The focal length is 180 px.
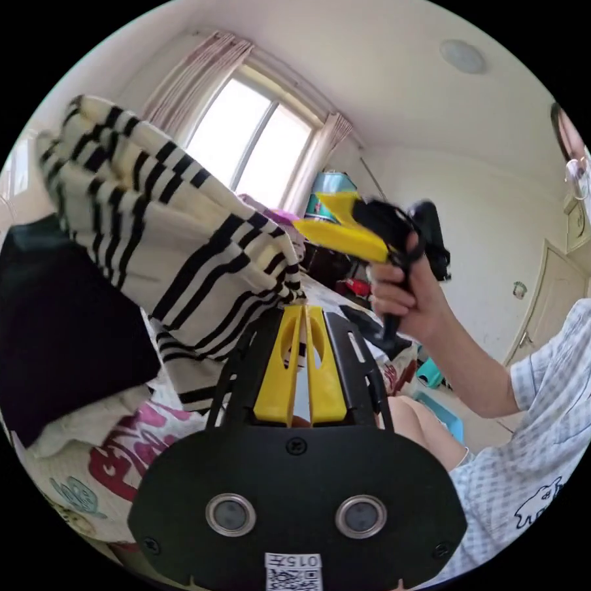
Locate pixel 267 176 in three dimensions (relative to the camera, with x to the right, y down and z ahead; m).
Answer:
(-0.381, -1.576, 2.139)

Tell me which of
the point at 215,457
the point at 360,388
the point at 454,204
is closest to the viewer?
the point at 215,457

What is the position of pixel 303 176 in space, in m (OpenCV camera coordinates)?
(0.092, -1.569, 2.157)

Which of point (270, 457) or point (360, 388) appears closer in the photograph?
point (270, 457)

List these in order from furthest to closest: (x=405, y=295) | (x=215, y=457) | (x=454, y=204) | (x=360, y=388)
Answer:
(x=454, y=204) → (x=405, y=295) → (x=360, y=388) → (x=215, y=457)

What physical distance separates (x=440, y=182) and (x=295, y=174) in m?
2.07

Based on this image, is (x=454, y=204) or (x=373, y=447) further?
(x=454, y=204)

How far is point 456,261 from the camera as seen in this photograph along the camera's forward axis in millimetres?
1788

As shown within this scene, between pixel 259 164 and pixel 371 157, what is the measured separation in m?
1.88

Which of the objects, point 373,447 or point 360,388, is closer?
point 373,447

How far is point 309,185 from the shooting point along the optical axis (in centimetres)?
217.2

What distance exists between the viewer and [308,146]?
2.13 meters

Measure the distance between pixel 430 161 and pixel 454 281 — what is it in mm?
1800

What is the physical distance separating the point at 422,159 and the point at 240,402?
3.38m

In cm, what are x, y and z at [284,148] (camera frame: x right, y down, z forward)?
(-16.6, -198.9, 204.6)

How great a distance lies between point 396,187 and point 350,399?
3.12 metres

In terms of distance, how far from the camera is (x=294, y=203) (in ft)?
7.27

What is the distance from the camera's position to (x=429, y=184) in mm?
1926

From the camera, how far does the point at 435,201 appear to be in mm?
1897

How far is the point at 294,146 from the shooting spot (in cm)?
210.3

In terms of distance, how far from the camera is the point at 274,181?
2228 mm

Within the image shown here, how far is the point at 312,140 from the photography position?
208.1cm
